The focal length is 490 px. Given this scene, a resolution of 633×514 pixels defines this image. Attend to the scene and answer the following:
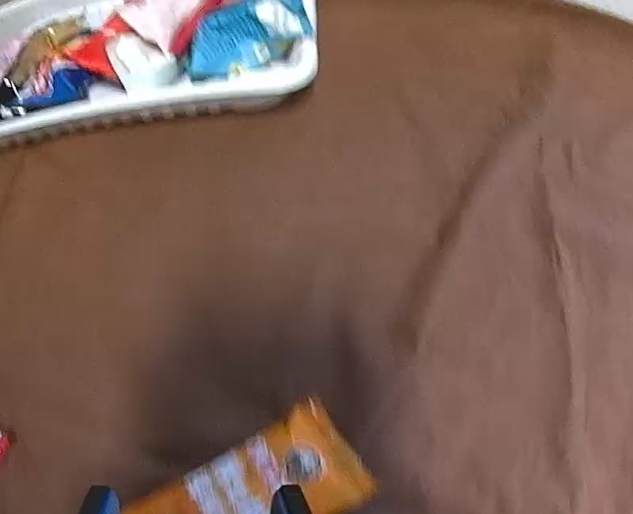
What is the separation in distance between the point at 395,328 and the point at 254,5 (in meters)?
0.220

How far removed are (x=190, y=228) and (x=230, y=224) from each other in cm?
2.0

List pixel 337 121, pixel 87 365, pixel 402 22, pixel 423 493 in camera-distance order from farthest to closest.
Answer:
pixel 402 22, pixel 337 121, pixel 87 365, pixel 423 493

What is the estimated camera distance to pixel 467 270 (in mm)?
208

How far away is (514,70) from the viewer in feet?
0.968

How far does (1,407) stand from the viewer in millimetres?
177

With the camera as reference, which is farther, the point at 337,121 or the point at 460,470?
the point at 337,121

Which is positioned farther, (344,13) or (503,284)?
(344,13)

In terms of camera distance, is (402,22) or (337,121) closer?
(337,121)

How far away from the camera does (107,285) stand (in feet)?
0.706

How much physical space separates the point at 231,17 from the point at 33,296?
21.1 cm

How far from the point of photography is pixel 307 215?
0.233 metres

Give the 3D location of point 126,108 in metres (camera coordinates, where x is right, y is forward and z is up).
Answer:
(-0.107, 0.269, 0.094)

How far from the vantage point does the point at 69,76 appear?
287 millimetres

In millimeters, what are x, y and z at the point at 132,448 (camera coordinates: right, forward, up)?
(-70, 166, -73)

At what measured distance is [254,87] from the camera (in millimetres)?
257

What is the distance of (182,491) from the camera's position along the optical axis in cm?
14.8

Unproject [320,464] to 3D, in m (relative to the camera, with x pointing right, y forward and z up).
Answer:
(0.003, 0.152, -0.068)

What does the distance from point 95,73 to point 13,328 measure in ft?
0.653

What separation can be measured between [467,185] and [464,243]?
1.50 inches

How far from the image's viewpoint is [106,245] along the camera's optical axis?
0.230 m

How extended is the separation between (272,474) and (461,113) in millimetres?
224

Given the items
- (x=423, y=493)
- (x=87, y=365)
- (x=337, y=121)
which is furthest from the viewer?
(x=337, y=121)
